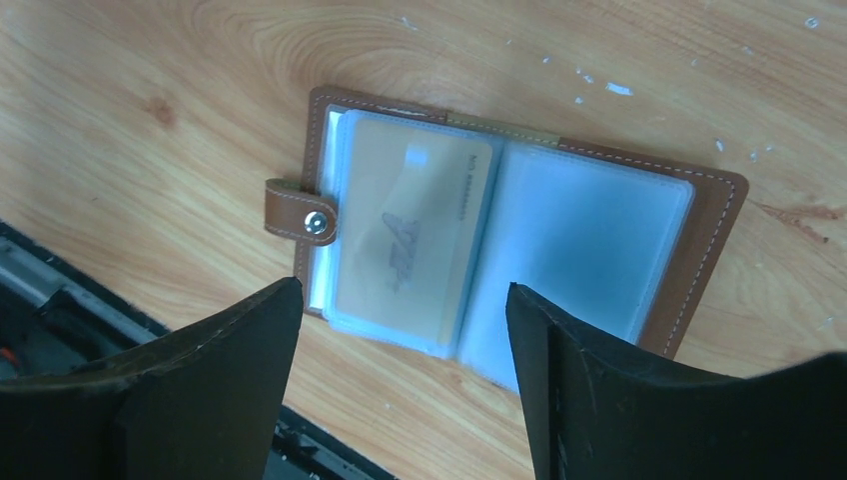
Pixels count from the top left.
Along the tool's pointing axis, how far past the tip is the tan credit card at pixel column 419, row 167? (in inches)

1.7 in

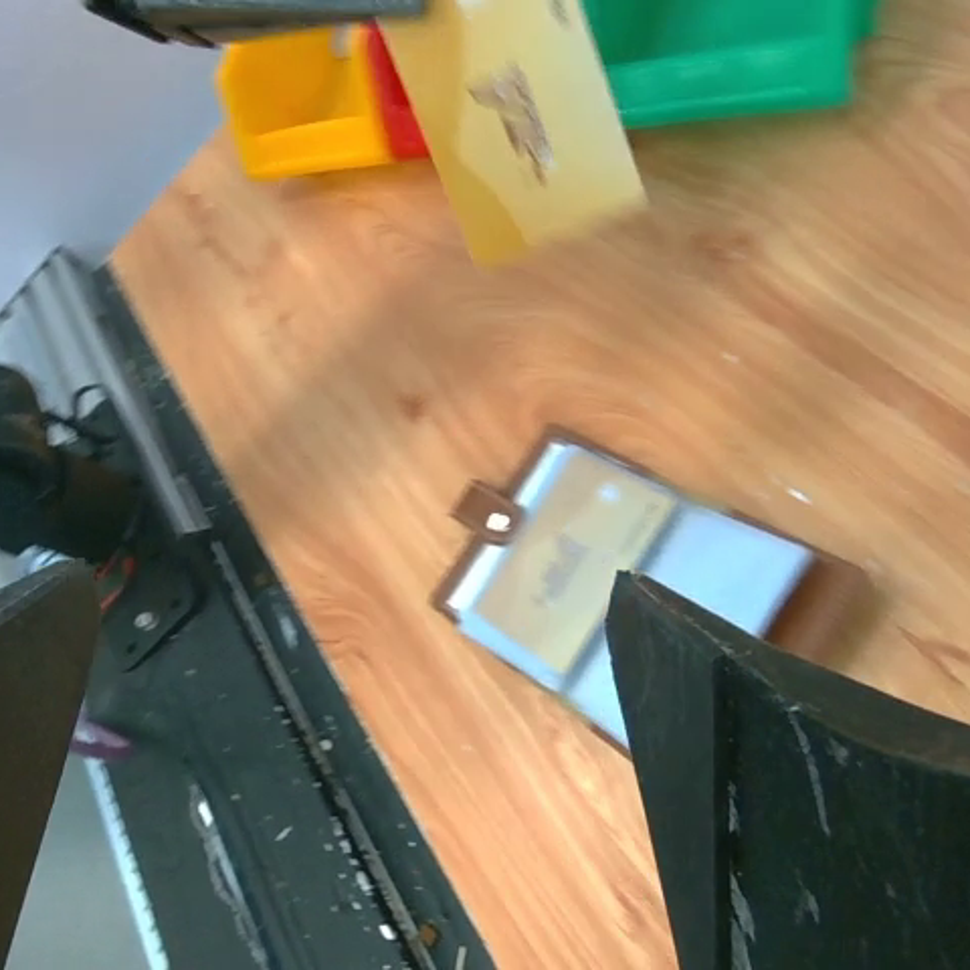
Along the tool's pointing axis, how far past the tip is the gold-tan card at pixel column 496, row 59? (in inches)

6.6 in

